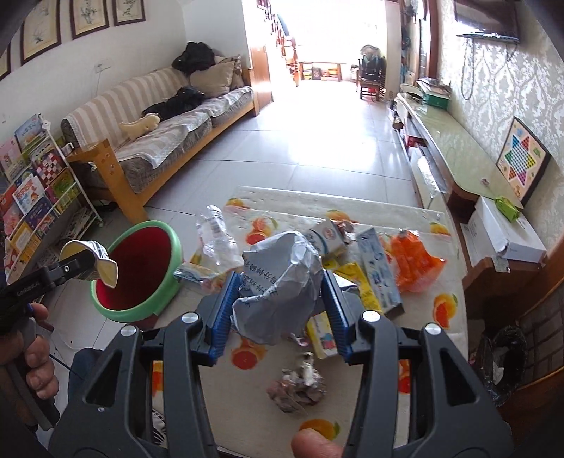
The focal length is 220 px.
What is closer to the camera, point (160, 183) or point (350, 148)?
point (160, 183)

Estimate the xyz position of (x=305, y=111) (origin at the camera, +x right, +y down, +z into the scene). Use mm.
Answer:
(287, -1286, 2316)

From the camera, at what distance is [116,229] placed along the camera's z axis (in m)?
1.16

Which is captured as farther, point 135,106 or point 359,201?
point 135,106

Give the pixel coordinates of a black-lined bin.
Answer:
[503,363]

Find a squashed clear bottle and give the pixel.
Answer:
(218, 240)

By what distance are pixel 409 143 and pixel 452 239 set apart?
3.458 feet

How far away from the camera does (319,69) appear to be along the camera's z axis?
3915mm

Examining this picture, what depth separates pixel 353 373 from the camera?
235 millimetres

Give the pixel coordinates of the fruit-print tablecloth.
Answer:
(246, 398)

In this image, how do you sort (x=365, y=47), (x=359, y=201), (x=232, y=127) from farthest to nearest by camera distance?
(x=365, y=47), (x=232, y=127), (x=359, y=201)

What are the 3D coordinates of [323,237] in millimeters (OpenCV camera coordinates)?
(65, 25, 323)

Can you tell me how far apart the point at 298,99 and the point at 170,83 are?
5.881 ft

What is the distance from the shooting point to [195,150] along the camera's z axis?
1.46 m

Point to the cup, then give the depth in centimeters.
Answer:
(108,272), 15.7 centimeters

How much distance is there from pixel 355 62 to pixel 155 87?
13.210 ft

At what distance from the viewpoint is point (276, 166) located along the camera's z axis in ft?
4.80

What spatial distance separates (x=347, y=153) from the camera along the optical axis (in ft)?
5.00

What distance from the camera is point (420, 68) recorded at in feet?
4.96

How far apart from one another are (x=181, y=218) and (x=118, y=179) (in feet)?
1.46

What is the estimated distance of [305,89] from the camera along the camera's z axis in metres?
3.26

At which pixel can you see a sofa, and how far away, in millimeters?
(169, 137), 1160 millimeters

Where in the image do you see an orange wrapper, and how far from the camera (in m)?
(415, 264), 0.307 m
